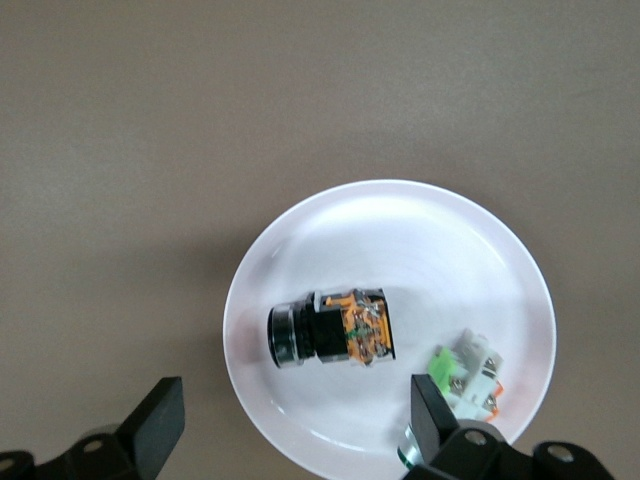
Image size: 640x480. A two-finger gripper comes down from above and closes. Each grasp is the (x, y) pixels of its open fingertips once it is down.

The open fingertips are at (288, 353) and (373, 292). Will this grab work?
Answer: No

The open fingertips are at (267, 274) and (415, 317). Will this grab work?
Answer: No

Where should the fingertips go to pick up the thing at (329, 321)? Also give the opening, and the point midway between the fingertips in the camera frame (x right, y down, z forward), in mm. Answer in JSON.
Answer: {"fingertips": [[328, 274], [335, 370]], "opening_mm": 58, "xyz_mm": [6, 47, 223]}

